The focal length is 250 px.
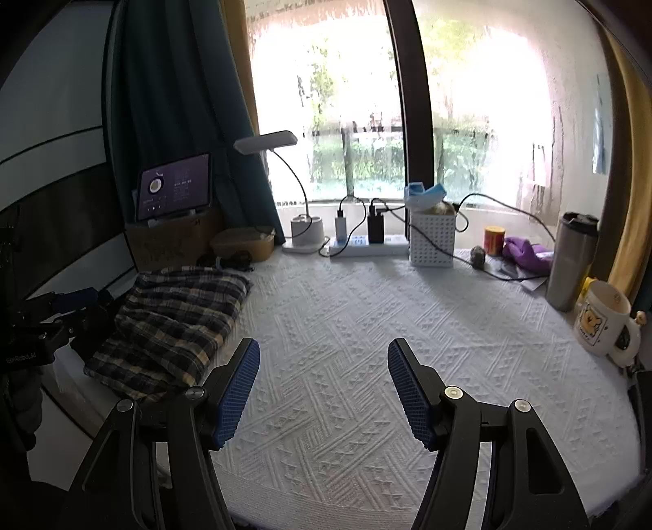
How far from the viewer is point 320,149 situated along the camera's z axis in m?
0.607

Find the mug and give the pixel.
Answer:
(603, 320)

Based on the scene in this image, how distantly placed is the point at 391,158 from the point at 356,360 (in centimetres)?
51.1

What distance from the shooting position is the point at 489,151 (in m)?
0.455

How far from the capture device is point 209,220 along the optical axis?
59.1 centimetres

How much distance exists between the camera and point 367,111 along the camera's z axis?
0.525 m

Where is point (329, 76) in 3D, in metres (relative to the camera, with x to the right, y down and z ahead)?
(0.016, -0.527, 0.491)

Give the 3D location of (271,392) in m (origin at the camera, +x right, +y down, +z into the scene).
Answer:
(-0.062, 0.135, 0.277)

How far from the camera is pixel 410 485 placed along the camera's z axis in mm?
158

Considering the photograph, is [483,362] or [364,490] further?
[483,362]

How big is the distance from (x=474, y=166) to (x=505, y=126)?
14.8 cm

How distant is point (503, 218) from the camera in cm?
53.1

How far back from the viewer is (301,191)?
66.4 cm

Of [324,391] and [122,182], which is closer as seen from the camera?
[324,391]

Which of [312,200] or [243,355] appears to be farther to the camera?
[312,200]

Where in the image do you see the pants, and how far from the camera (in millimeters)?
(175, 322), 338 millimeters

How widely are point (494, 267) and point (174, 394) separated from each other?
2.033ft

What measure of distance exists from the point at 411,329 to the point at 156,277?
469 mm

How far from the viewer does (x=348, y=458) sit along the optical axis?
195 mm
